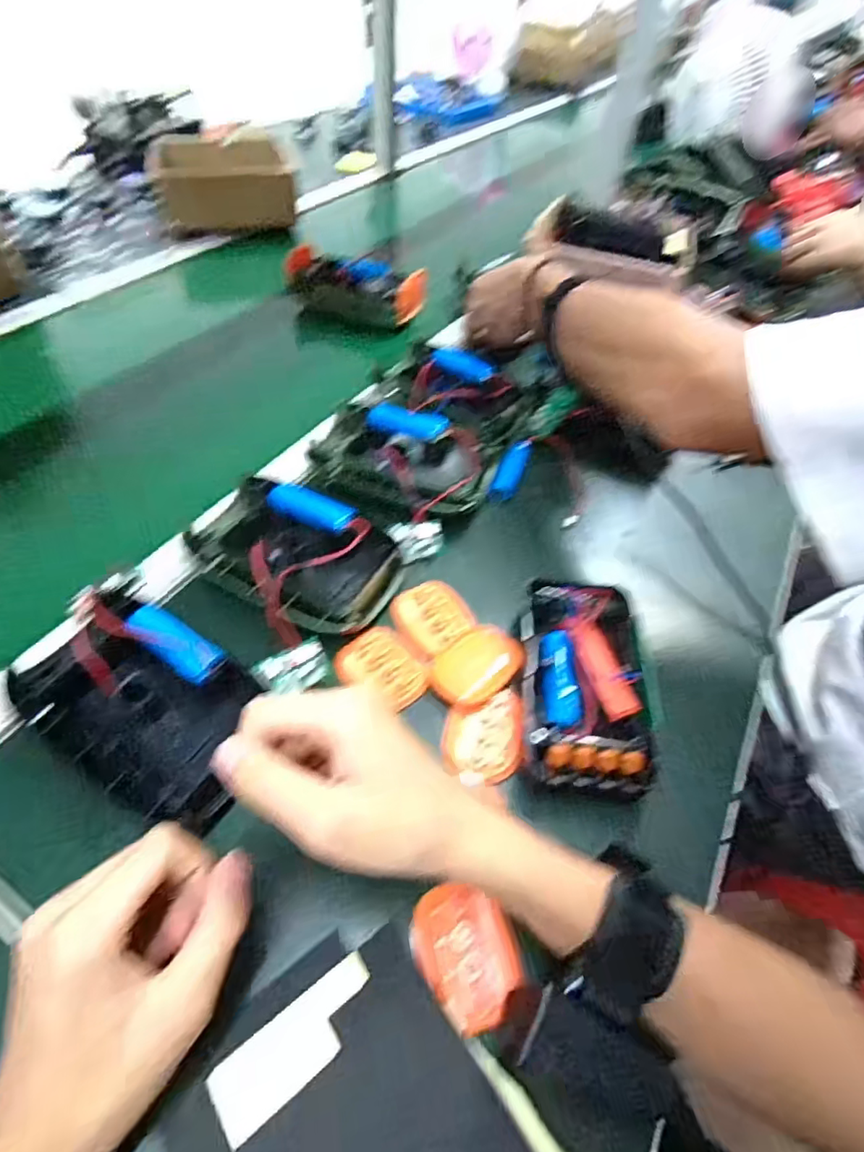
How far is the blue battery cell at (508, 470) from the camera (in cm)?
50.9
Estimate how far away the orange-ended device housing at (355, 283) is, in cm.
71.9
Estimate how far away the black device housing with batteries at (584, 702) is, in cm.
36.3
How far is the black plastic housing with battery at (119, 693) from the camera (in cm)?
32.9
